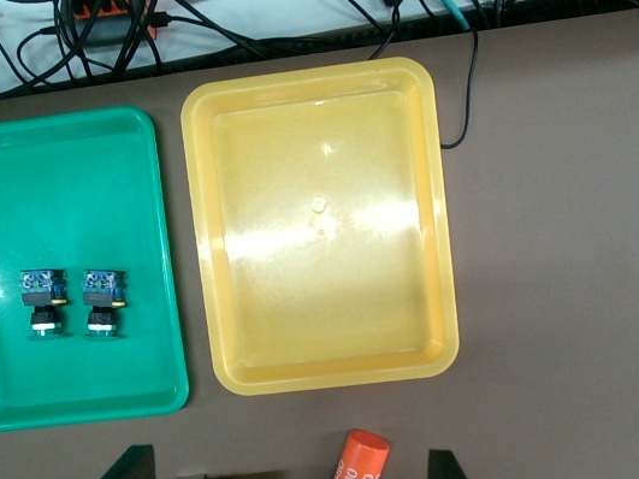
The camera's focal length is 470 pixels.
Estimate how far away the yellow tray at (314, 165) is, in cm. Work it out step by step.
Physical span ≈ 33.4 cm
Opposite edges: (303, 70), (339, 385)
Span in pixels = √((339 - 303)² + (385 - 70)²) = 317 px
Distance from the camera = focal length · physical span / span in pixels = 470 · 33.4 / 317 = 49.5 cm
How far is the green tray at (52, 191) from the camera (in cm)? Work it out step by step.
Physical span ≈ 33.5 cm
Opposite edges: (37, 118), (78, 422)
Span in pixels = √((78 - 37)² + (422 - 118)²) = 307 px
Distance from the camera = focal length · physical span / span in pixels = 470 · 33.5 / 307 = 51.3 cm
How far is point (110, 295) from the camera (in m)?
0.500
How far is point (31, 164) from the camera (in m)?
0.522
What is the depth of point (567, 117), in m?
0.499
